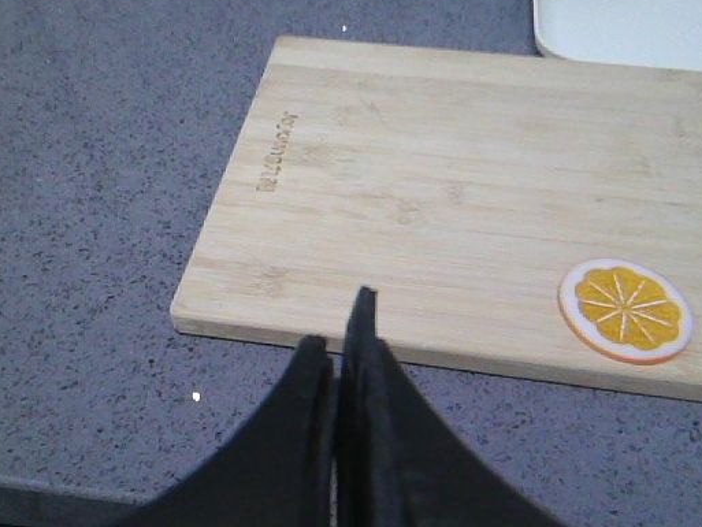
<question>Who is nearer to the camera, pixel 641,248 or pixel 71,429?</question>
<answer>Pixel 71,429.</answer>
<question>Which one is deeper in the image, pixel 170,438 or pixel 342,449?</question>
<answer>Pixel 170,438.</answer>
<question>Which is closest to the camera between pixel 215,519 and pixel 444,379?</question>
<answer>Pixel 215,519.</answer>
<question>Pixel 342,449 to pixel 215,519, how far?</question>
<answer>5.0 cm.</answer>
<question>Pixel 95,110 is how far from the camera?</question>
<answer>43.5 cm.</answer>
